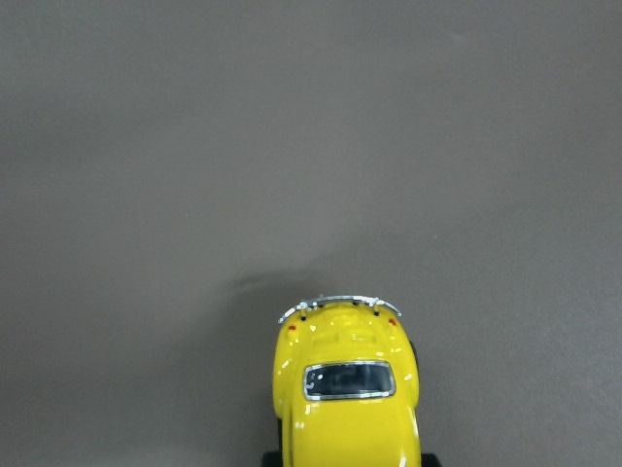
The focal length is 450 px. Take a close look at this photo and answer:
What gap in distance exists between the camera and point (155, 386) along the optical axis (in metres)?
0.18

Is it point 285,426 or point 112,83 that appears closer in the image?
point 285,426

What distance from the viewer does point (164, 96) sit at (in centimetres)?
19.3

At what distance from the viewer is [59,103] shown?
0.19 meters

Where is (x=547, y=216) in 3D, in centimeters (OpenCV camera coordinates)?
(9.8, -0.6, 18.6)

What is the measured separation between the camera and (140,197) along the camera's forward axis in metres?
0.19

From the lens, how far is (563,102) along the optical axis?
19.0 centimetres

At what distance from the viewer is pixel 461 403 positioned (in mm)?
180

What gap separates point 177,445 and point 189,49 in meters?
0.17

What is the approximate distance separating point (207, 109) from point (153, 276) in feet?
0.24

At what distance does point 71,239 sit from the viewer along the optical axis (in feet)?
0.62

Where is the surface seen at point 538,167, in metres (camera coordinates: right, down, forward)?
(0.095, -0.027, 0.187)

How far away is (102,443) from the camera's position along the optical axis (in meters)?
0.18

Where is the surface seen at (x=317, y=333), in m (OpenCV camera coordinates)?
(0.002, 0.030, 0.133)

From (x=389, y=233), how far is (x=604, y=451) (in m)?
0.12

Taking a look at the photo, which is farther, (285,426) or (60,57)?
(60,57)

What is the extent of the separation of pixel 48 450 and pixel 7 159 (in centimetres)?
12.3

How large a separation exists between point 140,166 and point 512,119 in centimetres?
15.9

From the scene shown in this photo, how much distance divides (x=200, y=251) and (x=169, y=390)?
0.06 meters

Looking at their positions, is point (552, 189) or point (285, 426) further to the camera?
point (552, 189)

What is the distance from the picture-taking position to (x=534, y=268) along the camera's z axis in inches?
7.24
